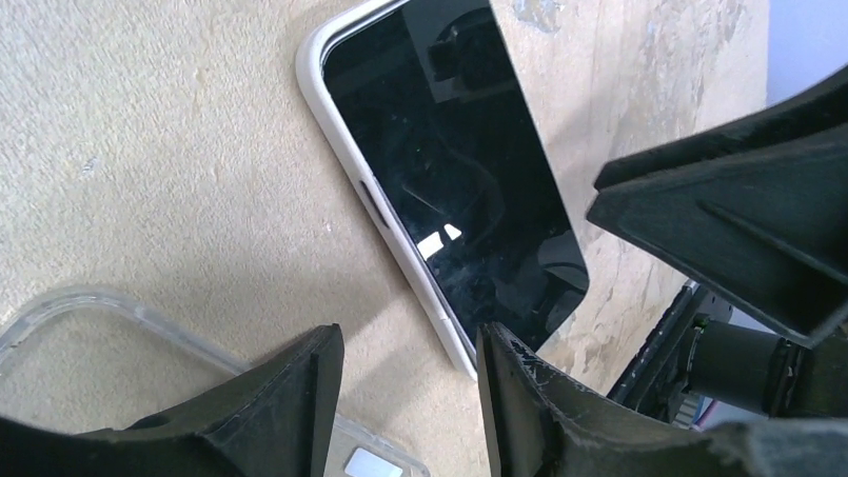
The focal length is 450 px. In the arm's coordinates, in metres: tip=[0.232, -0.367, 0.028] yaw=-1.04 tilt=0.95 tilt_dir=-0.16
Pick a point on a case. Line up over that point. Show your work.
Case: at (77, 332)
Spot straight below the gripper: (373, 319)
Gap right in the image ~ -0.085 m
Gap up in the image ~ 0.014 m (as if seen from straight overhead; perspective puts the point's pixel below the landing spot)
Image right, in the arm's axes = (cos(yaw), sin(yaw)) = (cos(-1.04), sin(-1.04)) = (0.506, -0.862)
Image up, in the arm's axes = (-sin(yaw), cos(yaw)) = (0.862, 0.506)
Move = gap right * image right + gap up * image up = -0.085 * (0.506, -0.862) + 0.014 * (0.862, 0.506) = (-0.031, 0.080) m
New position = tip + move = (0.232, -0.367) + (-0.031, 0.080) = (0.201, -0.287) m
Length of the move = sqrt((-0.031)**2 + 0.080**2) = 0.086 m
Lined up before moving (within 0.02 m)? 0.086 >= 0.02, so no
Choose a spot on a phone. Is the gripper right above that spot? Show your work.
Phone: at (455, 200)
Spot straight below the gripper: (373, 319)
Gap right in the image ~ 0.026 m
Gap up in the image ~ 0.043 m
Image right, in the arm's axes = (cos(yaw), sin(yaw)) = (cos(-1.04), sin(-1.04)) = (0.506, -0.862)
Image up, in the arm's axes = (-sin(yaw), cos(yaw)) = (0.862, 0.506)
Move = gap right * image right + gap up * image up = 0.026 * (0.506, -0.862) + 0.043 * (0.862, 0.506) = (0.050, -0.001) m
New position = tip + move = (0.232, -0.367) + (0.050, -0.001) = (0.282, -0.368) m
Length of the move = sqrt(0.050**2 + (-0.001)**2) = 0.050 m
Lined up (within 0.02 m)? 0.050 >= 0.02, so no
